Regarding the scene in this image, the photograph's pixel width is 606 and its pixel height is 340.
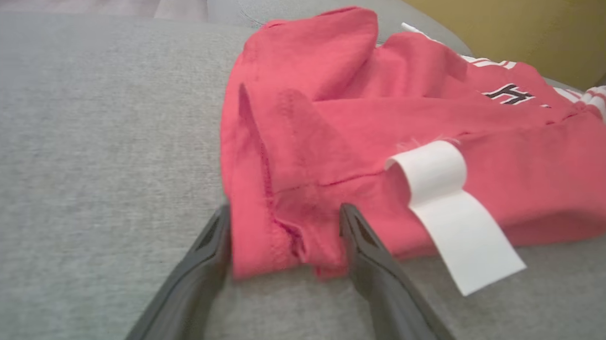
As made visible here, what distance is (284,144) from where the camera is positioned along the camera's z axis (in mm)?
98

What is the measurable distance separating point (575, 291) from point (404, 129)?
0.109m

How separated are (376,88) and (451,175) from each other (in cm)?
9.6

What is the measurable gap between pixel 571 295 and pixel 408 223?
9.1 cm

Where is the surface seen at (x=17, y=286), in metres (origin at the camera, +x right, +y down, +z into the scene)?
(-0.083, 0.034, 0.068)

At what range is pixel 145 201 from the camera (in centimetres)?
9.7

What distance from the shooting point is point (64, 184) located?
94mm

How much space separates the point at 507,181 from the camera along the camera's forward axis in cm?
12.1

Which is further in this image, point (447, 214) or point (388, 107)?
point (388, 107)

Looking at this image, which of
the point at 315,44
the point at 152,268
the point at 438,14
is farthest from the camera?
the point at 438,14

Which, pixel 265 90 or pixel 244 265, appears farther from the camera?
pixel 265 90

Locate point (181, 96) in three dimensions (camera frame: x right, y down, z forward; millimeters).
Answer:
(-67, -41, 148)

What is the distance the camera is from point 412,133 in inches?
5.36

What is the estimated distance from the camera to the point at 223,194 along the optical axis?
4.23 inches

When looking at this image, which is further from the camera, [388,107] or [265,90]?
[388,107]

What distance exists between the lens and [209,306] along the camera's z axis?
0.074 metres

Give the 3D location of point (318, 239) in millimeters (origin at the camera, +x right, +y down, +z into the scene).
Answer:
(5, 24, 92)

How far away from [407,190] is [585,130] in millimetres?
164

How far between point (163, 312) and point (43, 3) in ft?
5.833

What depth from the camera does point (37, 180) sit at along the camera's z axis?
9.2 cm

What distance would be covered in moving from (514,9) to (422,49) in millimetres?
620

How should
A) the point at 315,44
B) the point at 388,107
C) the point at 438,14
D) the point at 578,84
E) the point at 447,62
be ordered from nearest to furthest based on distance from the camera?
the point at 388,107, the point at 315,44, the point at 447,62, the point at 578,84, the point at 438,14

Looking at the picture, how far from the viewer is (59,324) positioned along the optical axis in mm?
65
